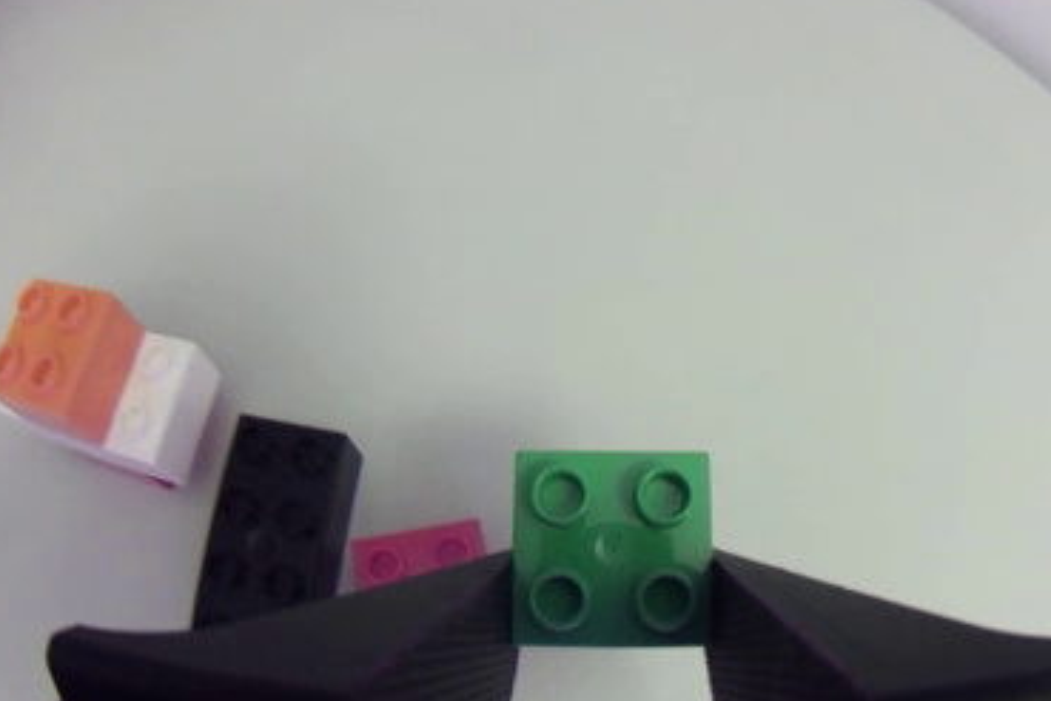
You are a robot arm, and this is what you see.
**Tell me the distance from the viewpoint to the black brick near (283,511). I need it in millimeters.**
Approx. 136 millimeters

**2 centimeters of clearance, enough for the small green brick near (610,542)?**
No

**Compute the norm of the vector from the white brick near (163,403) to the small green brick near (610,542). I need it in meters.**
Approx. 0.11 meters

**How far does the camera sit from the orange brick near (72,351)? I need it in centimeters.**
Approx. 10 centimeters

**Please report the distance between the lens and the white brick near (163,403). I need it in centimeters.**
Approx. 12 centimeters

